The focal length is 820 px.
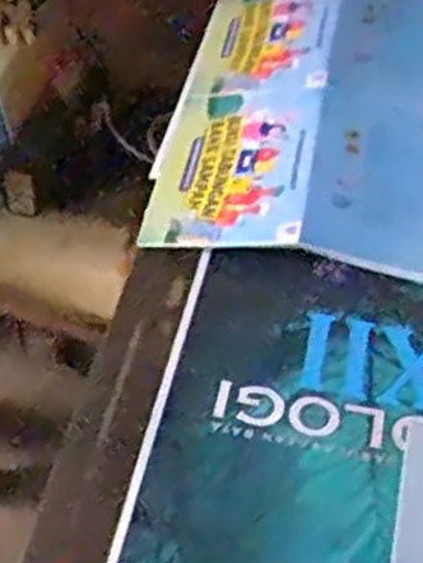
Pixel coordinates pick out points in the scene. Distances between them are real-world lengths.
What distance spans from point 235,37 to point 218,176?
0.174 meters

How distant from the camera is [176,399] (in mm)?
474

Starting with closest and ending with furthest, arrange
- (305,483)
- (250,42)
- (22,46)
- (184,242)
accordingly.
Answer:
1. (305,483)
2. (184,242)
3. (250,42)
4. (22,46)

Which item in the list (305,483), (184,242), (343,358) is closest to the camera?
(305,483)

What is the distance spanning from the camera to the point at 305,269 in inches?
20.46

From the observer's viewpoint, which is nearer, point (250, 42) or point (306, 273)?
point (306, 273)

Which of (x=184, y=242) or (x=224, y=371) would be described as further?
(x=184, y=242)

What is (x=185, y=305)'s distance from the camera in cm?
51.3

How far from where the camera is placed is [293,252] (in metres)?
0.521

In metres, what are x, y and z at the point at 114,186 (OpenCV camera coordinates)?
(-0.108, -0.106, 0.907)

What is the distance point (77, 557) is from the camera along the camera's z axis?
42.3cm

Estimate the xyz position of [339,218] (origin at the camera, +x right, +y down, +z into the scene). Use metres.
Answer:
(0.082, -0.041, 0.532)

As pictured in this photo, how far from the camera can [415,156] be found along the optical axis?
57.4 centimetres

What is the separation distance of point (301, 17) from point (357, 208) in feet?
0.749

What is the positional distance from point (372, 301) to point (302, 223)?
64 millimetres

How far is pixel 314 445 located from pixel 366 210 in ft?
0.542

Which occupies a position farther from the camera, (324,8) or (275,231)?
(324,8)

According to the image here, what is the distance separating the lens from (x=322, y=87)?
609 millimetres

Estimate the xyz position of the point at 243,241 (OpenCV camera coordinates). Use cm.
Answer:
(2.1, -2.6, 52.7)

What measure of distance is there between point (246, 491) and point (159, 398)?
0.235 ft

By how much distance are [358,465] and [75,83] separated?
0.552m

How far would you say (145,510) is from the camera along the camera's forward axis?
0.440 meters

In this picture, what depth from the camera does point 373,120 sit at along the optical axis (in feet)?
1.963
